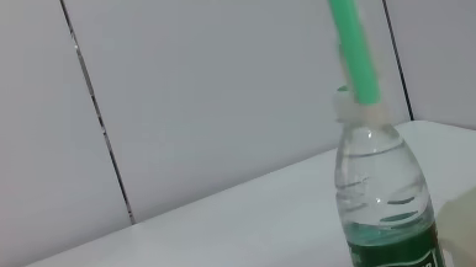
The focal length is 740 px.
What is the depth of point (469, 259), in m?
0.49
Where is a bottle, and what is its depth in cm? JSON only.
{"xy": [386, 209], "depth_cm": 45.8}
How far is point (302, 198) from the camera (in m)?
0.83
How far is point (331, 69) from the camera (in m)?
0.99
